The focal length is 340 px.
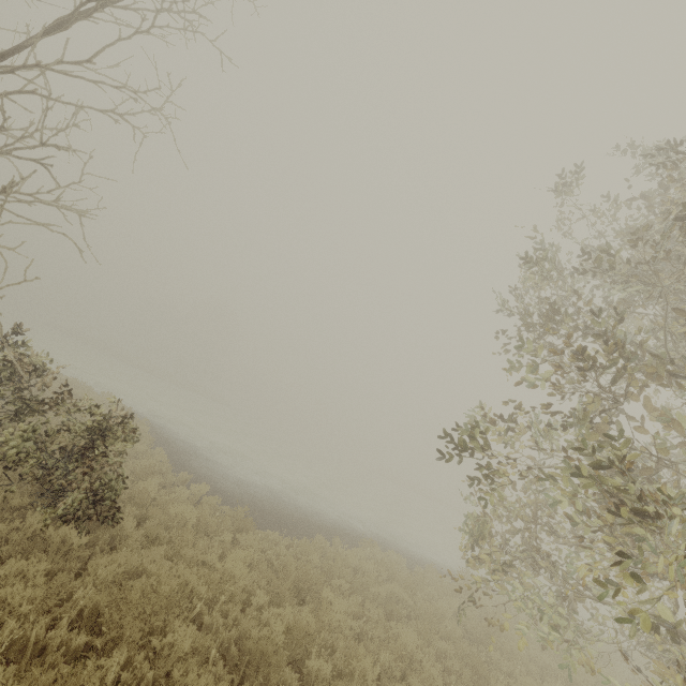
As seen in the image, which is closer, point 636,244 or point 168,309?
point 636,244

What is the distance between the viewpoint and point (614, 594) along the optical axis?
337cm

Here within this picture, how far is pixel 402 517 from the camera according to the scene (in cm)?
2764

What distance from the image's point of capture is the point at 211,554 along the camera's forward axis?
7039 millimetres

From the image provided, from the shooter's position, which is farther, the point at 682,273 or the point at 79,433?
the point at 79,433

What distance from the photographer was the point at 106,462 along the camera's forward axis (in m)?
6.44

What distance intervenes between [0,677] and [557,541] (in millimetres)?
9423

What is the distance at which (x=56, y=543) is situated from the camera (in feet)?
17.5

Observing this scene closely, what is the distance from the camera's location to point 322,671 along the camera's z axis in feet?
17.5

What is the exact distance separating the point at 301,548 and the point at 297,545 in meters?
0.85

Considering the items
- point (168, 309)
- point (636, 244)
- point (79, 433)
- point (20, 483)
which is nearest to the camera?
point (636, 244)

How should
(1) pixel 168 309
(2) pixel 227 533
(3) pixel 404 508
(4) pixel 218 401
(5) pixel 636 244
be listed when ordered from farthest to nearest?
(1) pixel 168 309, (4) pixel 218 401, (3) pixel 404 508, (2) pixel 227 533, (5) pixel 636 244

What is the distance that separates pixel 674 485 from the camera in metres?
5.19

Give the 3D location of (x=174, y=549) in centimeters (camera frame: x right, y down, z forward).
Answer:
(-360, 440, 732)

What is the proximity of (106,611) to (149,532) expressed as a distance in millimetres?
2716

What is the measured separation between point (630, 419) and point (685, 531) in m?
1.97

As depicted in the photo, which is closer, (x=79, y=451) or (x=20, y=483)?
(x=79, y=451)

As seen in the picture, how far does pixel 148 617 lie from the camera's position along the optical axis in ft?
15.0

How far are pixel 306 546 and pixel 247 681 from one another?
479 cm

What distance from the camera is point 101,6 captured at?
5.71 meters

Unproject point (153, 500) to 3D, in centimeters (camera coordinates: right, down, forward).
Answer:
(-512, 425, 928)
